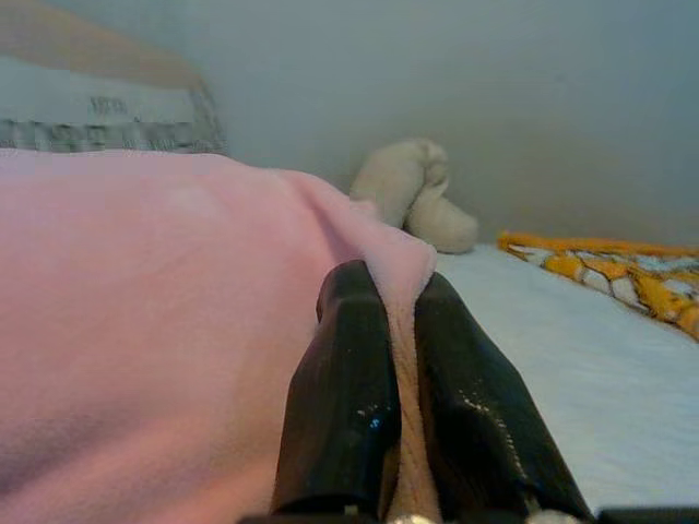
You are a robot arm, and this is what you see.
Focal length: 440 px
Which is at a greater distance from the camera, the surface at (146,105) or the surface at (18,69)? -> surface at (146,105)
How much distance separates the camera from the surface at (660,261)? I need it in centimetres. Number only. -> 123.2
the depth at the surface at (132,185)? I need it in centimetres. Number only. -> 12.7
